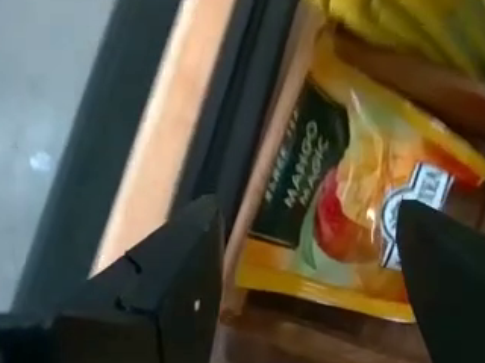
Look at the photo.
To center on the orange sachet seen at 352,197, the arm must translate right.
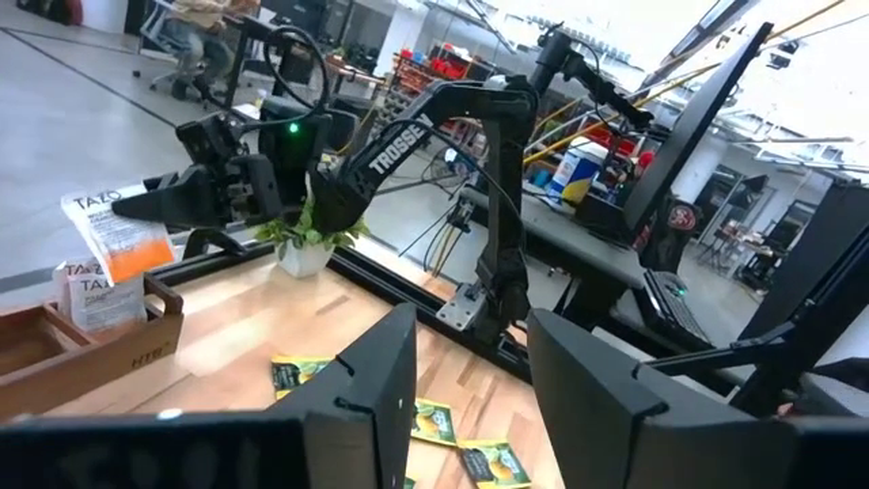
To center on the white sachet seen at 88,294, the arm must translate left.
